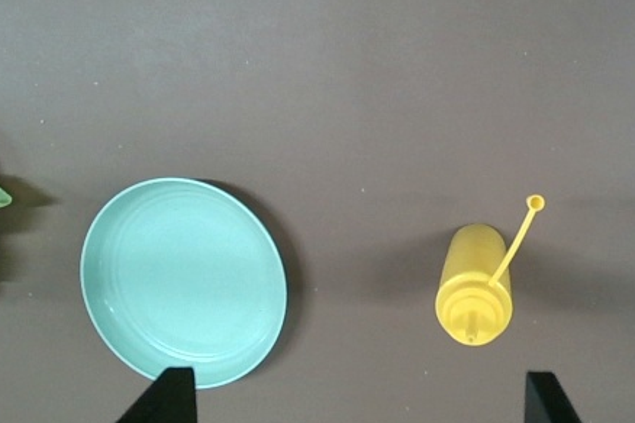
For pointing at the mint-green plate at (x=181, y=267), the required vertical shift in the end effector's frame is down.
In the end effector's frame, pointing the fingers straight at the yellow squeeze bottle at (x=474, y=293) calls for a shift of 5.6 cm right and 3.0 cm down.
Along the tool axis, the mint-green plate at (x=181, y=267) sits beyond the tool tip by 35.6 cm.
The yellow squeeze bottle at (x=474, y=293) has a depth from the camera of 34.1 cm.
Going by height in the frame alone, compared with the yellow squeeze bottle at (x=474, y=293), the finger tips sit lower.
